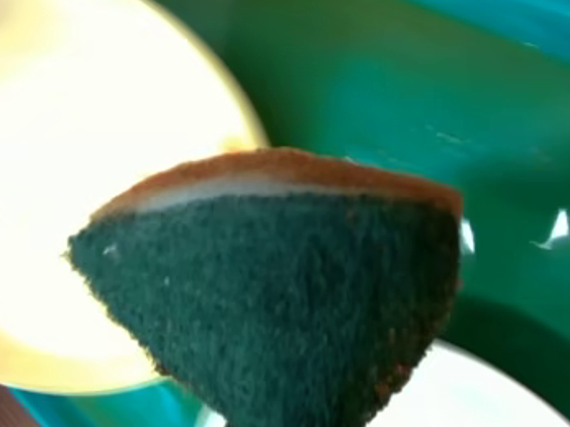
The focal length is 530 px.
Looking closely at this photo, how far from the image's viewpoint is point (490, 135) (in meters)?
0.194

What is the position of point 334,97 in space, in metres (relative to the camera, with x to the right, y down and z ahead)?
(0.021, -0.048, 0.225)

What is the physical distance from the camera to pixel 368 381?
65 mm

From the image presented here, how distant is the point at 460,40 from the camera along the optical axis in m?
0.198

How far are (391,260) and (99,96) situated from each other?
0.560 ft

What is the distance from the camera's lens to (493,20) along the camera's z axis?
191 mm

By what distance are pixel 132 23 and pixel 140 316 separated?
148 millimetres

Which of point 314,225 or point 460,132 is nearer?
point 314,225

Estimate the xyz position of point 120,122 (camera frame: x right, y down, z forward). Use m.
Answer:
(-0.063, -0.035, 0.207)

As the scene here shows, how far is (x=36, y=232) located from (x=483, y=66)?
186 millimetres

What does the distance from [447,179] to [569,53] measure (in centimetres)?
5.8

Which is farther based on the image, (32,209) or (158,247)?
(32,209)

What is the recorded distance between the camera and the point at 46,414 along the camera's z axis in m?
0.318

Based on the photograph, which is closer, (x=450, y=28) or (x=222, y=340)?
(x=222, y=340)

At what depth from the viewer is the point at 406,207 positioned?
62mm

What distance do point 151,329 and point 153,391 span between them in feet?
0.769

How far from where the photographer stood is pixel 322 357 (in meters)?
0.063

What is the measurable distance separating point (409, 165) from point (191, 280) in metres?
0.158

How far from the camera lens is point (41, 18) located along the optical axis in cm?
19.0

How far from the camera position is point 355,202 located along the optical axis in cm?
6.1

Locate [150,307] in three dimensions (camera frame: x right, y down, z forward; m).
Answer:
(-0.017, 0.012, 0.069)
